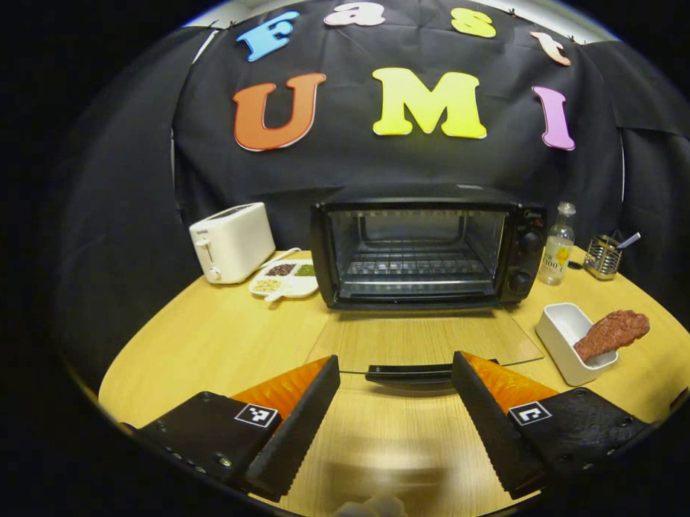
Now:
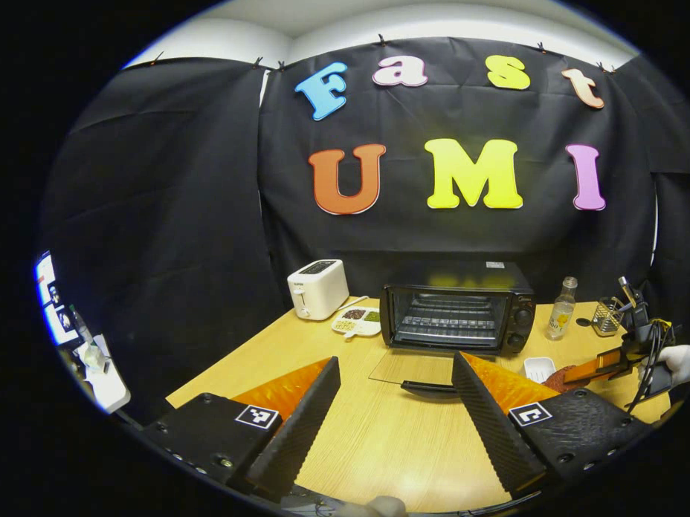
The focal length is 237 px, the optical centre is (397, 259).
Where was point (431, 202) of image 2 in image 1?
[378, 128]
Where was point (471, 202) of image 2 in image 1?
[427, 128]
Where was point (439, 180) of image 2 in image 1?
[389, 105]
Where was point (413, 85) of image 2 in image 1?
[368, 25]
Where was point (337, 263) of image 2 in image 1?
[257, 206]
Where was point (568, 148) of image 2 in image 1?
[535, 89]
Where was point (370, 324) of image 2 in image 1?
[303, 281]
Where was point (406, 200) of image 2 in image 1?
[346, 128]
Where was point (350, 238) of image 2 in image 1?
[275, 177]
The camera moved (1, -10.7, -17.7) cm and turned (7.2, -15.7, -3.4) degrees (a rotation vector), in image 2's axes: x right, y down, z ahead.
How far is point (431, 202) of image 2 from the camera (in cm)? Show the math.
Match in image 1: (378, 128)
Lens distortion: too large to triangulate
Depth ≈ 76.7 cm
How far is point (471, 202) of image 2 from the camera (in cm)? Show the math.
Match in image 1: (427, 128)
Lens distortion: too large to triangulate
Depth ≈ 73.9 cm
